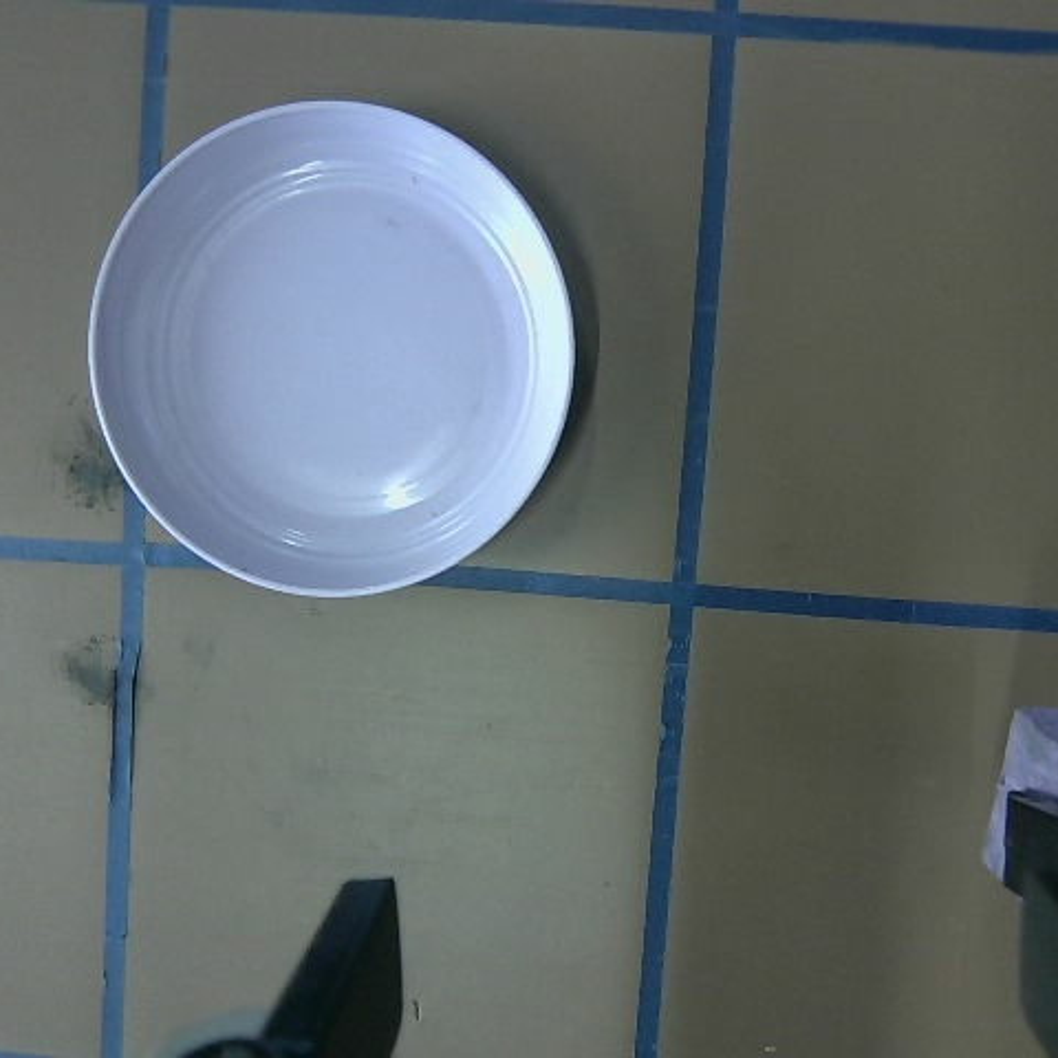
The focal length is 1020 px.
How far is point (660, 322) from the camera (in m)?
0.43
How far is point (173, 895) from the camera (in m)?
0.45
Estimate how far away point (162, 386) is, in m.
0.43
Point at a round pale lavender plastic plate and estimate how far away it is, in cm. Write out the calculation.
Pixel: (331, 325)
Opposite edges: (330, 102), (330, 594)
Apparent span = 594 - 102 = 492 px
True span ~ 19.7 cm
Depth = focal length * true span / apparent span = 1020 * 19.7 / 492 = 40.8 cm
